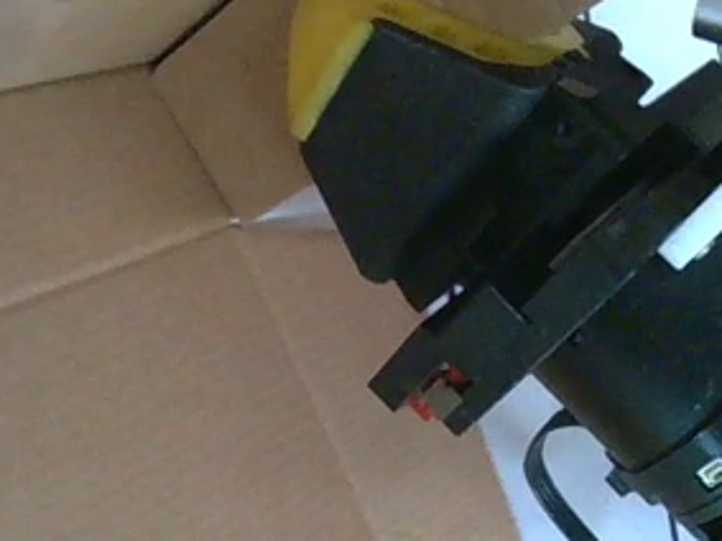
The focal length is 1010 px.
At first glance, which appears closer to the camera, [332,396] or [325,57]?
[325,57]

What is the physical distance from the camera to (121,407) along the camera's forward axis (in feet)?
0.820

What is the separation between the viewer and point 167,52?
0.920ft

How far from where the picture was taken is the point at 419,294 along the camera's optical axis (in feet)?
0.764

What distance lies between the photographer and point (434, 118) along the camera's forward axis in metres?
0.210

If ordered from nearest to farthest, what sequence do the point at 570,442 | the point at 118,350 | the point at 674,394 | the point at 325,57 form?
the point at 674,394, the point at 325,57, the point at 118,350, the point at 570,442

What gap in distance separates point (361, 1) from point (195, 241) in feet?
0.284

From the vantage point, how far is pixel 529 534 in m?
0.326

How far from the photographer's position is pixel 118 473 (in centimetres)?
24.4

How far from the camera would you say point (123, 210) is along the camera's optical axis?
26.6cm

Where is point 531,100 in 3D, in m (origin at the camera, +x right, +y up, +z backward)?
(0.033, 0.032, -0.201)

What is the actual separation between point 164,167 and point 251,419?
72 millimetres

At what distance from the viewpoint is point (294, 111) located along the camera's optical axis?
230mm

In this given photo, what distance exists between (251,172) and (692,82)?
0.118 m

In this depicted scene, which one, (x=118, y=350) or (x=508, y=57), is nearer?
(x=508, y=57)

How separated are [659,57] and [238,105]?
0.807ft

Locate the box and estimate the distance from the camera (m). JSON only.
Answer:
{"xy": [57, 486], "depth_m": 0.234}

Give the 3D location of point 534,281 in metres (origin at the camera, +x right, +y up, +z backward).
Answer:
(0.034, -0.003, -0.201)
